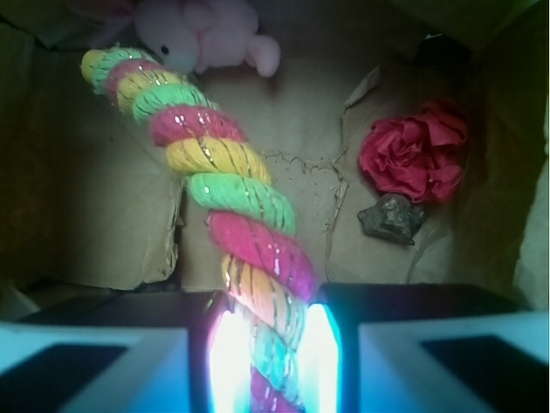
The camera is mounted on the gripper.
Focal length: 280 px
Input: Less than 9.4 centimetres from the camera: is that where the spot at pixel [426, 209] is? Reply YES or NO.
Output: NO
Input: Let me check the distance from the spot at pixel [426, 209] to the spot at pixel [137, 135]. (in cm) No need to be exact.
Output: 19 centimetres
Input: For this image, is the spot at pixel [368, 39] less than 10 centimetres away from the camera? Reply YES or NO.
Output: NO
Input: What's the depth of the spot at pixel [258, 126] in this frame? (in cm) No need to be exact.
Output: 18 centimetres
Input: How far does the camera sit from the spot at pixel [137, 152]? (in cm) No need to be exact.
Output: 18 centimetres
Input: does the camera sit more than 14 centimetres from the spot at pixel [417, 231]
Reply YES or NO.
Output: YES
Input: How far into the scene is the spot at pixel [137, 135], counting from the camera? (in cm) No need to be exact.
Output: 18 centimetres
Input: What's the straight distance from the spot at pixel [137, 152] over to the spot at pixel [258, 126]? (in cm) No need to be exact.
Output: 8 centimetres
